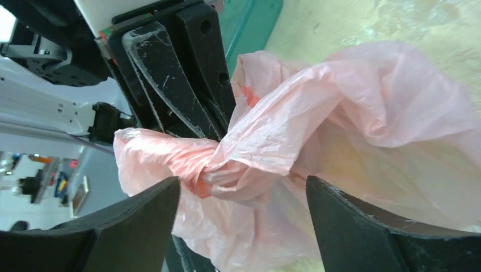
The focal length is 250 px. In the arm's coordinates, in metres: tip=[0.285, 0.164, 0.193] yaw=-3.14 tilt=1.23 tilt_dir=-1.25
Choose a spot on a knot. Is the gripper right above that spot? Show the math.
Knot: at (218, 170)
Spot straight below the gripper: (241, 182)
Offset right in the picture ≈ -0.003 m
Offset up in the picture ≈ 0.006 m
Picture right, in the arm's axes = (cos(yaw), sin(yaw)) = (cos(-3.14), sin(-3.14)) = (-1.000, -0.002)
Picture up, in the arm's axes = (-sin(yaw), cos(yaw)) = (0.002, -1.000)
Move = offset right × picture right + offset up × picture up = -0.003 × (-1.000, -0.002) + 0.006 × (0.002, -1.000) = (0.003, -0.006) m
New position = tip + move = (0.285, 0.164) + (0.003, -0.006) = (0.288, 0.158) m
Distance to move = √(0.003² + (-0.006)²) = 0.007 m
Lined up (within 0.02 m)? 0.007 < 0.02, so yes
